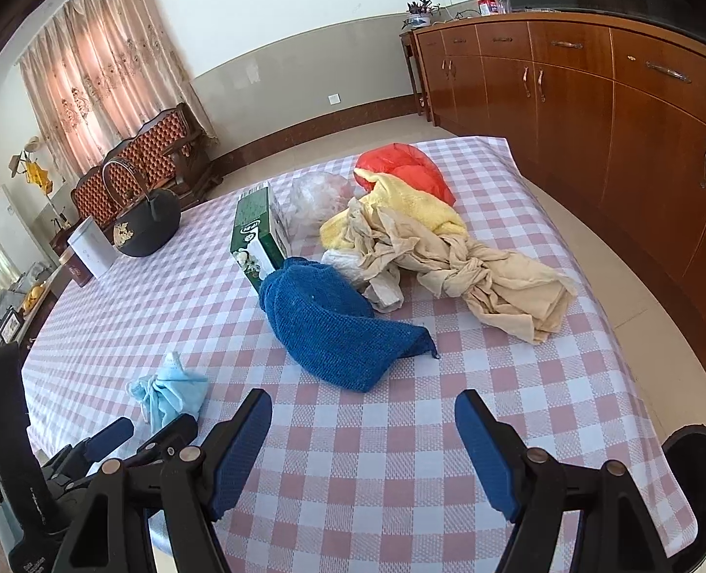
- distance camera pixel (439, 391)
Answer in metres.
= 0.150
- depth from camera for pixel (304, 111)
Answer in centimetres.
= 220.1
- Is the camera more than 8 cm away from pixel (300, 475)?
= Yes
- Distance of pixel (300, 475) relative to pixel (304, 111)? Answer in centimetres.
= 263.2
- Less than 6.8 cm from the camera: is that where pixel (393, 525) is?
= No
